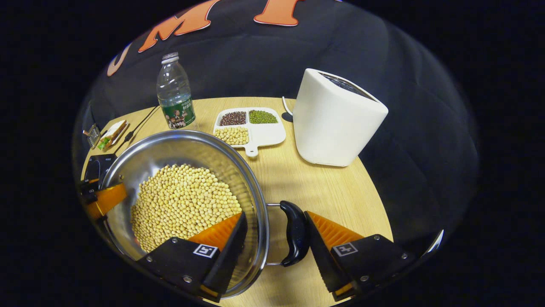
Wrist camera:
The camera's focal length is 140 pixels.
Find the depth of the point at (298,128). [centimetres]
about 26.5 cm
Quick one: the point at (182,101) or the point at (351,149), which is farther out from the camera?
the point at (351,149)
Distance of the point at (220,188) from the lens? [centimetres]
about 17.7 cm
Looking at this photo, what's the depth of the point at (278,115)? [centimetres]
about 36.6 cm
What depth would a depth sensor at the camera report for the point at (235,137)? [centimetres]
about 24.7 cm
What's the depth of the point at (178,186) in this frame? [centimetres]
about 16.4 cm
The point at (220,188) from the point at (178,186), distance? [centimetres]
about 7.0 cm
